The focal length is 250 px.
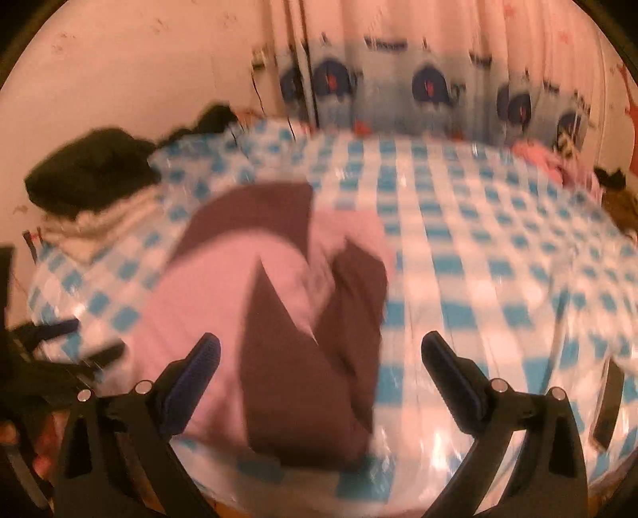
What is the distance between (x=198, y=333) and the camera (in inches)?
7.15

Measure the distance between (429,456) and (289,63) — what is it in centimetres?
135.4

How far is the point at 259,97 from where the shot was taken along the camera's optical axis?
106.3 centimetres

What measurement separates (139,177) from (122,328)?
42.8 centimetres

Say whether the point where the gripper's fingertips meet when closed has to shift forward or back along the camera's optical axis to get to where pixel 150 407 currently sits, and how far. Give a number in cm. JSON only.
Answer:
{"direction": "back", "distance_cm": 7.5}

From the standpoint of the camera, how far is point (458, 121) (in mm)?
850

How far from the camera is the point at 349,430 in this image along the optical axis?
0.135 metres

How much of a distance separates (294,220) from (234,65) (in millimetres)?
1314

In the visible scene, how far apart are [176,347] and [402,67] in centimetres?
119.0

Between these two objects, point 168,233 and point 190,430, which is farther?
point 168,233

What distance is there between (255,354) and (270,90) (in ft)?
4.339

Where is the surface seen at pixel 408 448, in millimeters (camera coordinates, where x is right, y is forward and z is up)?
(94, 196, -193)

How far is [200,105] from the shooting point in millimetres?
979

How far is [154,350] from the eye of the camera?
18.6cm

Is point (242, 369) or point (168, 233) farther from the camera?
point (168, 233)

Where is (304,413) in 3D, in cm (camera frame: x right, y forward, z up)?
(-1.0, 14.1, -9.6)

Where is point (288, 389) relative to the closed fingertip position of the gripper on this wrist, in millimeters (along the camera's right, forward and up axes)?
(-23, 22, -46)

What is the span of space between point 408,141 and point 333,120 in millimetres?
415

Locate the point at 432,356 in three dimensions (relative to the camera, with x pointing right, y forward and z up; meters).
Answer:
(0.047, 0.090, -0.037)

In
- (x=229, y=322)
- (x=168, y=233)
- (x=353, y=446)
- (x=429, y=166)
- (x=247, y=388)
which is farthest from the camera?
(x=429, y=166)

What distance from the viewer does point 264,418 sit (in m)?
0.139

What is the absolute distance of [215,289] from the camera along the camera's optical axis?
20.6cm

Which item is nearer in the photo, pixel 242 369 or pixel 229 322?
pixel 242 369

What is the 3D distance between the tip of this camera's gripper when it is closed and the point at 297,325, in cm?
7.1

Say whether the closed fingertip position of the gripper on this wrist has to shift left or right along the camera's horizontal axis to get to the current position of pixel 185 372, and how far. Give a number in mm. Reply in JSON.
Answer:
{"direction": "left", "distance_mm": 51}

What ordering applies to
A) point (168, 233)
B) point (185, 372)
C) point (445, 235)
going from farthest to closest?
point (168, 233) > point (445, 235) > point (185, 372)

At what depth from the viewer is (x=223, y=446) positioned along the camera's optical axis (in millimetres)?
138
